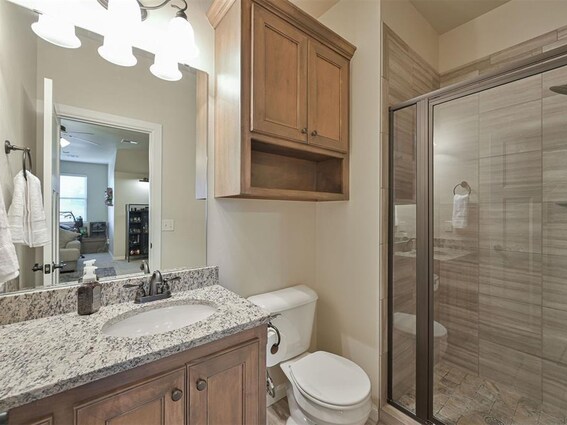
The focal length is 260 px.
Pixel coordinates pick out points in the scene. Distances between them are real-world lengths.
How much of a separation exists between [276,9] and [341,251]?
4.82ft

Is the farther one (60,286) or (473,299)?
(473,299)

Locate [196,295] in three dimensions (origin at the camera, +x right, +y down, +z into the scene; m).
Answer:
(-0.43, 0.41, 1.30)

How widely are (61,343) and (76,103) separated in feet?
3.17

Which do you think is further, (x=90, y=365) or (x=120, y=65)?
(x=120, y=65)

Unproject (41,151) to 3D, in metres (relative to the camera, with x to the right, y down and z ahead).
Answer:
(-0.98, -0.25, 1.08)

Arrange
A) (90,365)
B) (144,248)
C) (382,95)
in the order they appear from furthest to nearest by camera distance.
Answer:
(382,95), (144,248), (90,365)

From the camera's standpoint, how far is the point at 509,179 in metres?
1.53

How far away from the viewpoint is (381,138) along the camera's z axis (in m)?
1.60

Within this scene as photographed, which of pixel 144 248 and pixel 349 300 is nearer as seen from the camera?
pixel 144 248

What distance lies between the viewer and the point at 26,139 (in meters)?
1.05

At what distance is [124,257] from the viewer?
129 cm

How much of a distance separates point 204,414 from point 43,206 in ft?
3.33

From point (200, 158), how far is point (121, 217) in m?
0.50

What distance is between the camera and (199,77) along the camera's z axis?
1463mm

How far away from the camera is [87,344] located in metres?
0.82

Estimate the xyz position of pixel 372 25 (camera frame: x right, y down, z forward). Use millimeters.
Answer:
(557, -1169, 1631)

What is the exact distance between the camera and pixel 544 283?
4.71ft

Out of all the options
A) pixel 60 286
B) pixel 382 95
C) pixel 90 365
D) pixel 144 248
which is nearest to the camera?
pixel 90 365

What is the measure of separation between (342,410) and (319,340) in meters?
0.77

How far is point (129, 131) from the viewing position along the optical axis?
1.30m

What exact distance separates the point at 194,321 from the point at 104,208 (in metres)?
0.68

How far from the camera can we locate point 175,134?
1.43m
